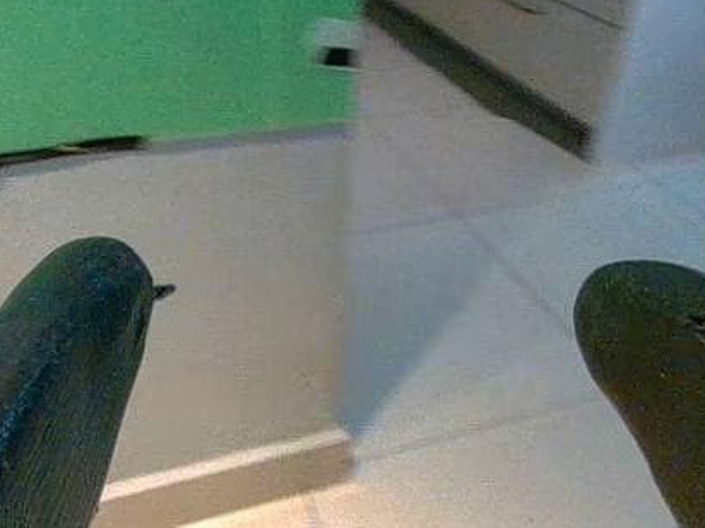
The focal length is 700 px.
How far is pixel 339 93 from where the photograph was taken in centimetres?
64.0

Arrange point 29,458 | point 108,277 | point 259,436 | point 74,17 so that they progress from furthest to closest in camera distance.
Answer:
point 259,436 > point 74,17 > point 108,277 > point 29,458

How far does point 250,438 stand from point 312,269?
0.263 metres

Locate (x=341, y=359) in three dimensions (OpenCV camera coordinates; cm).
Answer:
(-1.6, 11.8, 85.7)

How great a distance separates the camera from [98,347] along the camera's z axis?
0.081 metres

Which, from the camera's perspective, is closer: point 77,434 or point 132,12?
point 77,434

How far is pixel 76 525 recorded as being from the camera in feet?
0.252

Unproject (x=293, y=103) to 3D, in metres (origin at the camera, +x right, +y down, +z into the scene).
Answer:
(-0.056, -0.148, 0.631)

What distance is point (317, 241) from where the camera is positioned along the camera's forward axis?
2.429ft

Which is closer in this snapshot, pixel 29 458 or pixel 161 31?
pixel 29 458

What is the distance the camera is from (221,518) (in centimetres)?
91.0

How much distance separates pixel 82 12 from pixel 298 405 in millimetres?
538

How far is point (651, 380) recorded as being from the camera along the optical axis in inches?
3.49

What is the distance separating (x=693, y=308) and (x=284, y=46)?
558 mm

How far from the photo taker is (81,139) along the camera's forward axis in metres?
0.585

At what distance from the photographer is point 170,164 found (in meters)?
0.628

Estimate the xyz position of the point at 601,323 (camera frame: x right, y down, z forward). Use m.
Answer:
(0.035, 0.008, 0.099)

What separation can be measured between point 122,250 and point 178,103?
532mm

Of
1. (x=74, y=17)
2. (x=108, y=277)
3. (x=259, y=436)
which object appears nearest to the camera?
(x=108, y=277)

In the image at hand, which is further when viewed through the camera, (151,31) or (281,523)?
(281,523)

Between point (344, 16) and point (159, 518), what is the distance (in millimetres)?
660

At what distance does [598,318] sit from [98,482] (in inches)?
2.77

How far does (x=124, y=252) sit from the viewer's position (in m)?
0.095
